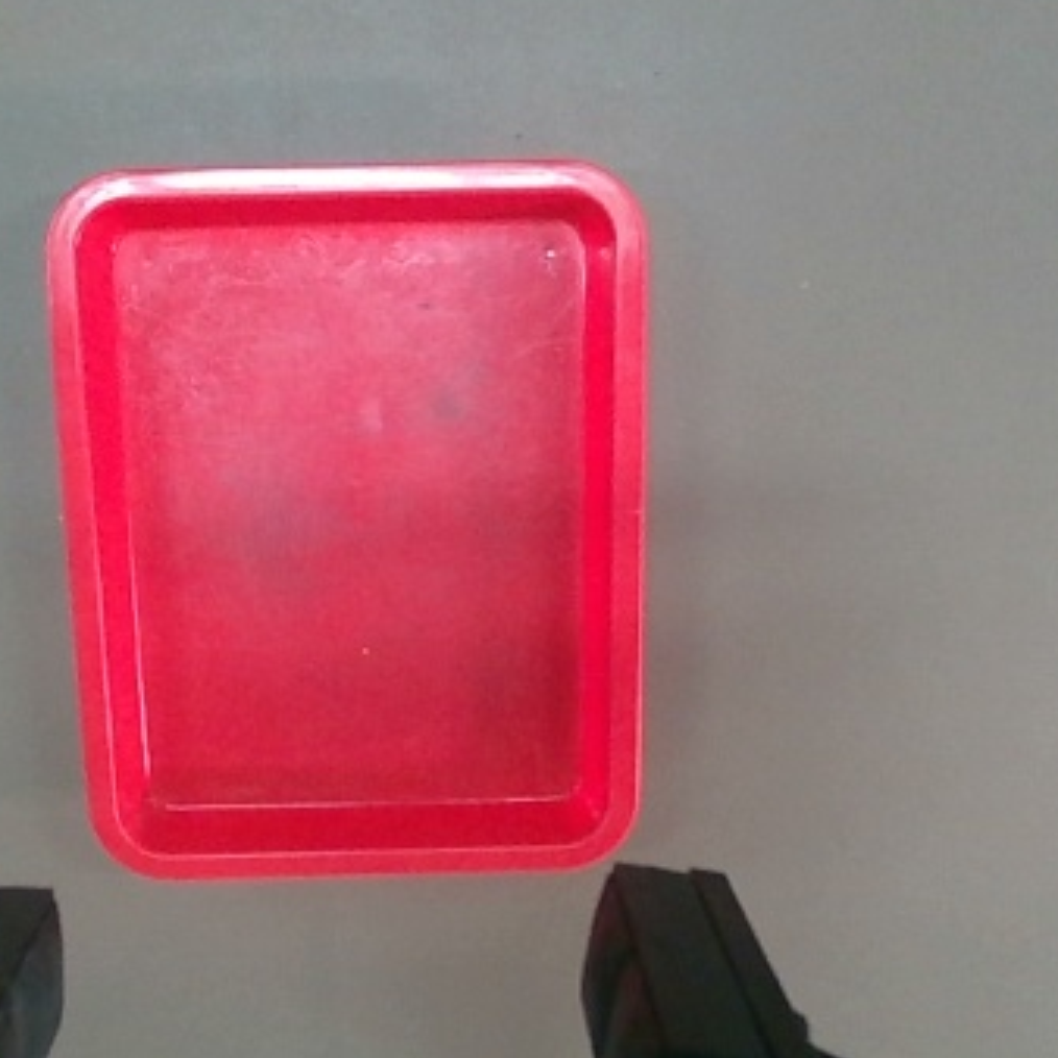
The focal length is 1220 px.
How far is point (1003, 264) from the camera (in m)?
0.560
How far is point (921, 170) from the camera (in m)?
0.552
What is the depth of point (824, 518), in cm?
58.3
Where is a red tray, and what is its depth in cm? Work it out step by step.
Pixel: (352, 386)
Edge pixels: (343, 170), (362, 871)
Size in pixels = √((362 − 343)² + (871 − 170)²) = 701 px
Actual size ≈ 32.8 cm
Depth = focal length × actual size / size in pixels = 1220 × 32.8 / 701 = 57.1 cm
